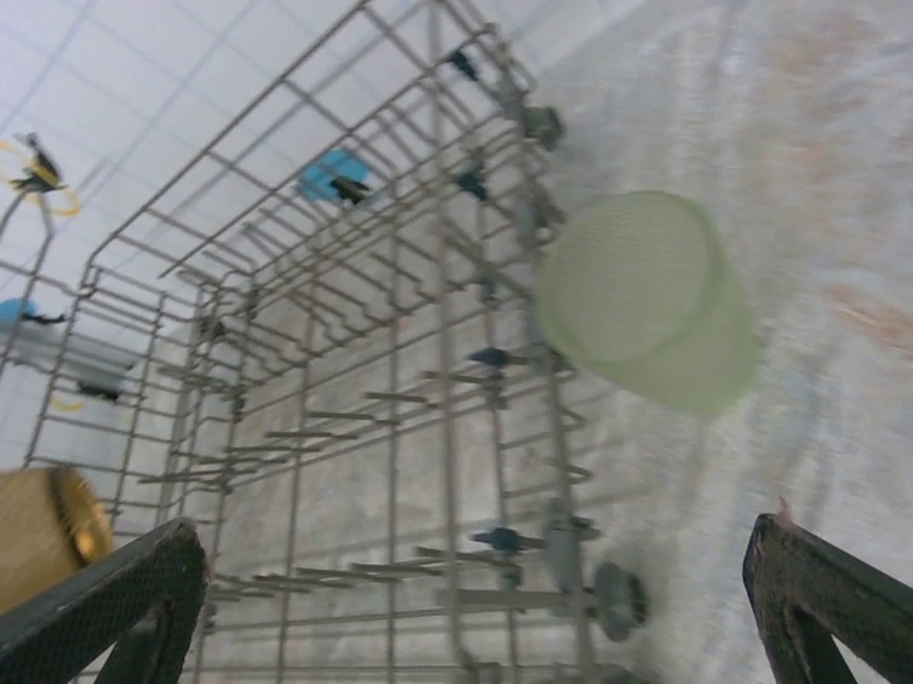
**Question:** Along the approach axis only, how far from the fingertips to the pale green cup near column 642, row 299?
**Answer:** Around 13.2 centimetres forward.

**Question:** Which side of the fingers is the pale green cup near column 642, row 299 on, and how far over?
**Answer:** 6.6 centimetres right.

